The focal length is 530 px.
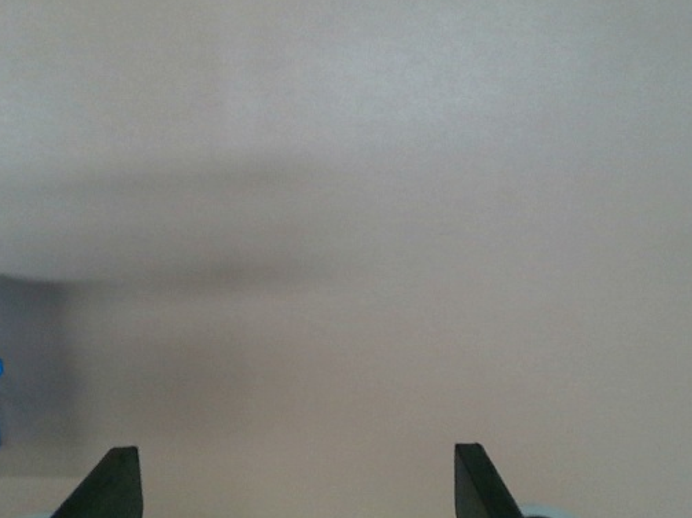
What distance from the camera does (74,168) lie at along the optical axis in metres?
0.579

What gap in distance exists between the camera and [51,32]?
54.2 centimetres

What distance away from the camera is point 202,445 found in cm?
67.3

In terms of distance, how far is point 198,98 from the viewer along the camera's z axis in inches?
22.30

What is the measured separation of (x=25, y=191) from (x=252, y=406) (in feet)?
1.191

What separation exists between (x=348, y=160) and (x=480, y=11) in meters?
0.206

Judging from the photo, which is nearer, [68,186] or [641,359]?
[68,186]

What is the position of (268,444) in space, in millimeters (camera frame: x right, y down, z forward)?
(-99, 237, 677)

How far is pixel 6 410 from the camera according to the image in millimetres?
648

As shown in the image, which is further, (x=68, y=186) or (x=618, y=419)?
(x=618, y=419)

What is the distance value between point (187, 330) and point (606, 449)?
0.561 metres

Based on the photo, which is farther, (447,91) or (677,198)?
(677,198)

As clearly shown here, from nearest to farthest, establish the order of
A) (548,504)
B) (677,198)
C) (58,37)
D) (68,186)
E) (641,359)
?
(58,37)
(68,186)
(677,198)
(641,359)
(548,504)

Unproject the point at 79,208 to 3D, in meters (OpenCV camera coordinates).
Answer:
(-0.301, -0.057, 0.590)

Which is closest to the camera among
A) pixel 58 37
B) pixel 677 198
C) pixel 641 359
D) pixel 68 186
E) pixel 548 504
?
pixel 58 37

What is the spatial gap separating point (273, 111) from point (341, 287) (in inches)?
8.43

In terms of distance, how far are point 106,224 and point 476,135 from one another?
16.82 inches

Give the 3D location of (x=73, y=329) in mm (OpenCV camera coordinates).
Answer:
(-326, 84, 625)

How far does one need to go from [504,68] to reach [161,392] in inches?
21.63

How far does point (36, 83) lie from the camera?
1.818ft

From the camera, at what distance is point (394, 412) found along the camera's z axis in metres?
0.674

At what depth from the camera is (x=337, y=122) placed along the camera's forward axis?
1.905 ft

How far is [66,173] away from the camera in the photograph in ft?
1.902
